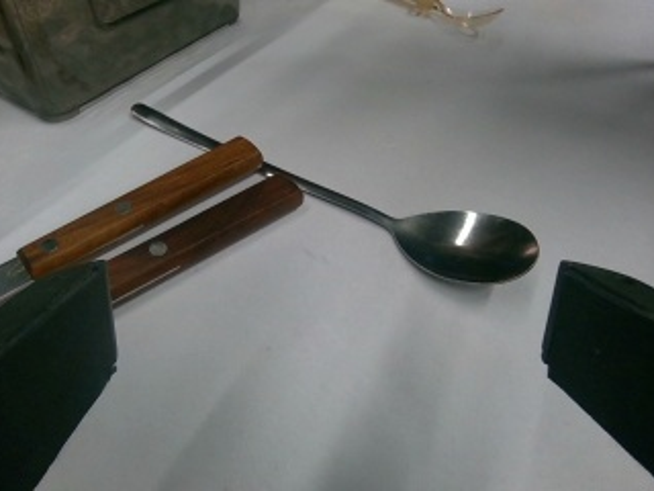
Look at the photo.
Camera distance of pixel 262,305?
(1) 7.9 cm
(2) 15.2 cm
(2)

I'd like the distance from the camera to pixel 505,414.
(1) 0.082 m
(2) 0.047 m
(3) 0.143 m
(3)

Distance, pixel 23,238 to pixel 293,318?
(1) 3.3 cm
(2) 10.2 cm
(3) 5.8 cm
(2)

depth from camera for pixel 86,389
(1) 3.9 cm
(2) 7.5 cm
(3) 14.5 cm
(2)

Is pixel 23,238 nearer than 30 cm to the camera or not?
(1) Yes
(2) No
(1)

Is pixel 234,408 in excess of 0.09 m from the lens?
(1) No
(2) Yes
(2)

